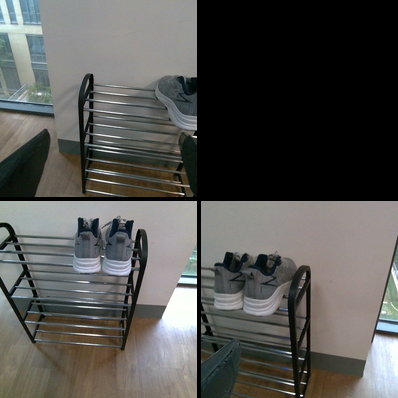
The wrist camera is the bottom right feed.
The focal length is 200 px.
For alignment with the shoes @ (x=254, y=284), is a left correction of the hand required? Answer: yes
What's the camera's distance to the shoes @ (x=254, y=284), in millimetres? Answer: 454
